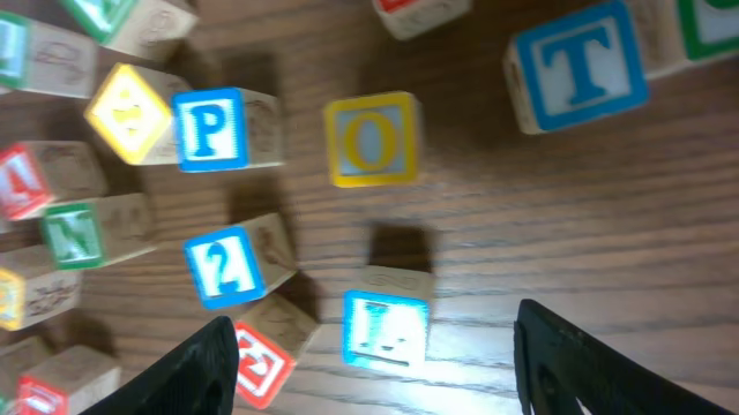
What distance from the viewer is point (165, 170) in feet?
0.606

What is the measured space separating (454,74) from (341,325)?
11.9 centimetres

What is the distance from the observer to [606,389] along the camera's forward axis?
61 mm

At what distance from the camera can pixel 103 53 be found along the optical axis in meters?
0.184

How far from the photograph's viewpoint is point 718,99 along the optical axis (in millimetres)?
126

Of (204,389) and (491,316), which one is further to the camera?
(491,316)

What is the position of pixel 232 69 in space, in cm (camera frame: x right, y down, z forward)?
(-6.0, -6.1, 16.8)

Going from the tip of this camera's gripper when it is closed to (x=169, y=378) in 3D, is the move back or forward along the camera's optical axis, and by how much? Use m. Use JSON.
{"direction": "back", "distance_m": 0.027}

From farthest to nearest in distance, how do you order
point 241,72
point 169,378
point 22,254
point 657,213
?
point 22,254, point 241,72, point 657,213, point 169,378

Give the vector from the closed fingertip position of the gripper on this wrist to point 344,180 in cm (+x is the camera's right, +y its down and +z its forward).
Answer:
(-0.7, -4.4, 3.6)

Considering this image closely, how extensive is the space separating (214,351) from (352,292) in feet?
0.195

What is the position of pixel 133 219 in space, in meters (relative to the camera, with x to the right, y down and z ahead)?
(-0.112, 0.007, 0.180)

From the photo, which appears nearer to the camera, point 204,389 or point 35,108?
point 204,389

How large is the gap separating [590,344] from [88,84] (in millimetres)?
232

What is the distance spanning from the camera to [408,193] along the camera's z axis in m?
0.156

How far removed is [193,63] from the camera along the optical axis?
17.2 cm

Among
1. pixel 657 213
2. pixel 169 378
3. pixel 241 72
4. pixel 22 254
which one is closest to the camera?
pixel 169 378

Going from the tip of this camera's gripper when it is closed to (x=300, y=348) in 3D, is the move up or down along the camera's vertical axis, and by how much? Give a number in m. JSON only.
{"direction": "down", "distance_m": 0.024}

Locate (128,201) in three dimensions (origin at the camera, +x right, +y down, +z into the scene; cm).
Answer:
(-11.4, -0.2, 17.9)

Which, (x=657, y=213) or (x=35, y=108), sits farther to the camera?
(x=35, y=108)

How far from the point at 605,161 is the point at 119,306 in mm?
245

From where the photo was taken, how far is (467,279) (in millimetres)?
155

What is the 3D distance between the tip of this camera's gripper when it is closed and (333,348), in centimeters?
8.9

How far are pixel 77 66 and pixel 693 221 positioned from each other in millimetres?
269

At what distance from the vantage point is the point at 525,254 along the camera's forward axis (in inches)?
5.84

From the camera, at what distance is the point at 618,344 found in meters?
0.144
